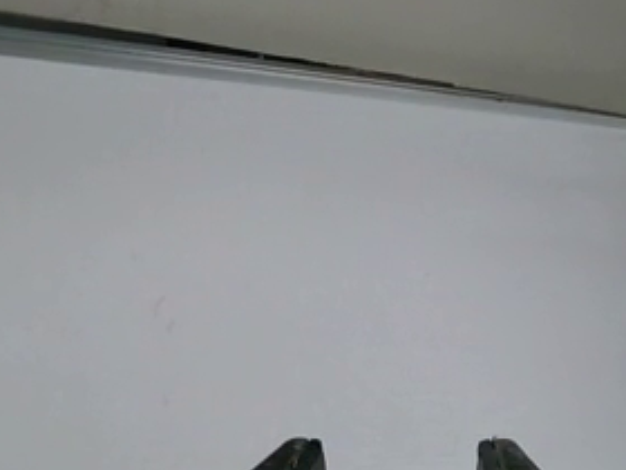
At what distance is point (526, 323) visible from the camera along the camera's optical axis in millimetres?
577

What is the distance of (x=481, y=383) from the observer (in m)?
0.530

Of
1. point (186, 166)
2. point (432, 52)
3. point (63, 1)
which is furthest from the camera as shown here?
point (432, 52)

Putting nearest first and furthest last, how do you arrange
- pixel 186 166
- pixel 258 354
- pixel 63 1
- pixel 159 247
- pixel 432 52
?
1. pixel 258 354
2. pixel 159 247
3. pixel 186 166
4. pixel 63 1
5. pixel 432 52

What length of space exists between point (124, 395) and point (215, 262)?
113 mm

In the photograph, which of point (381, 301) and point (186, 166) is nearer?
point (381, 301)

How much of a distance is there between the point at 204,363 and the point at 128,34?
314 millimetres

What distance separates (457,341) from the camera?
1.810 ft

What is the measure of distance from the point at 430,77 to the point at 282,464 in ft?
2.231

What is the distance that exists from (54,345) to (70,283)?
0.151 ft

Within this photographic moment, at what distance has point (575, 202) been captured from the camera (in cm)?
68.7

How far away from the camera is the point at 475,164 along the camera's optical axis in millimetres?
688

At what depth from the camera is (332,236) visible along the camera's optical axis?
0.593 metres

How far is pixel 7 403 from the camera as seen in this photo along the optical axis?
0.450m

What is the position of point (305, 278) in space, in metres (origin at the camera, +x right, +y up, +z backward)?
(-0.004, -0.028, -0.561)

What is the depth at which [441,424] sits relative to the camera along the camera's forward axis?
502 millimetres

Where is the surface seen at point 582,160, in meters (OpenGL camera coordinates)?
(0.228, 0.064, -0.732)

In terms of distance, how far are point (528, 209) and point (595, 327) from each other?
11.6 cm

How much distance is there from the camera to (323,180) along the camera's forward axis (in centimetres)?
63.1

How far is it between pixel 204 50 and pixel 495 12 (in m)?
0.238

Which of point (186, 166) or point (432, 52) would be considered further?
point (432, 52)

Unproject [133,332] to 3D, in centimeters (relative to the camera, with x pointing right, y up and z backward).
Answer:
(-9.9, -5.5, -50.2)

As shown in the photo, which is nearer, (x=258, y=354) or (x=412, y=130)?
(x=258, y=354)
